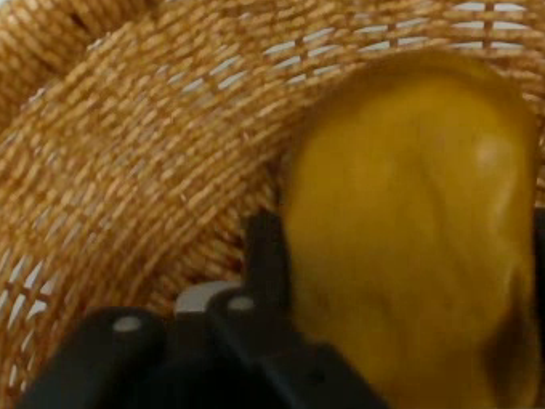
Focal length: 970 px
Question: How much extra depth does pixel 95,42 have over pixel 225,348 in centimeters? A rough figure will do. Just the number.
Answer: 7

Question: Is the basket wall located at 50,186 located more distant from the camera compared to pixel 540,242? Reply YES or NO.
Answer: YES

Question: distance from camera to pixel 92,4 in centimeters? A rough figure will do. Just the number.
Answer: 19

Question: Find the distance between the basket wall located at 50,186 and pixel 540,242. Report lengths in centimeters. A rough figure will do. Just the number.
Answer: 11

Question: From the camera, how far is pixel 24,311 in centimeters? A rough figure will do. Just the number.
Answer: 24

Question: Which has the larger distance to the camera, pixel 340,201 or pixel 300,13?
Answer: pixel 300,13

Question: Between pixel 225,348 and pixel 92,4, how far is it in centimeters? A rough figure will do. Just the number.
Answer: 9

